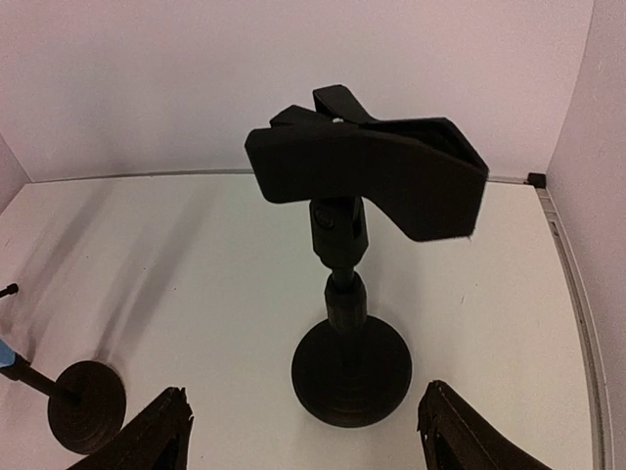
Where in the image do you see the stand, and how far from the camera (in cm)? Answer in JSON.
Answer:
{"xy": [344, 295], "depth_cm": 18.2}

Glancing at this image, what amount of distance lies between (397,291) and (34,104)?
0.749 m

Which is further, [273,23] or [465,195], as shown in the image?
[273,23]

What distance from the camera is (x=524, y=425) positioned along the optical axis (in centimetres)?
22.5

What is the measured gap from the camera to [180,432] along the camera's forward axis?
0.277 feet

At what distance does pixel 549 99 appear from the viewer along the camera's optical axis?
351 mm

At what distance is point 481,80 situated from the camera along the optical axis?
0.363 meters

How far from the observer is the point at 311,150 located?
0.104m

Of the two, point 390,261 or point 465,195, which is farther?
point 390,261

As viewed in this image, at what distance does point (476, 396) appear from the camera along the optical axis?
25.5 cm

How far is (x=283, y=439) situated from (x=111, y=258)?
35.0cm

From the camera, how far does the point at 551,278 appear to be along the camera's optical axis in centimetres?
31.8

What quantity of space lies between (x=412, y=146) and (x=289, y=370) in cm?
26.6

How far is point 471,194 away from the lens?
86 mm

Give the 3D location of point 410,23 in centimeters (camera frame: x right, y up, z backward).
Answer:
(12.3, 25.0, -33.2)

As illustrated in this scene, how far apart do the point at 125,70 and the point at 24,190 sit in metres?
0.498

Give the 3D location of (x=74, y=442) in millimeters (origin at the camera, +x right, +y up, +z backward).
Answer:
(-244, -218, -250)

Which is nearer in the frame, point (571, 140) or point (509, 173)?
point (571, 140)
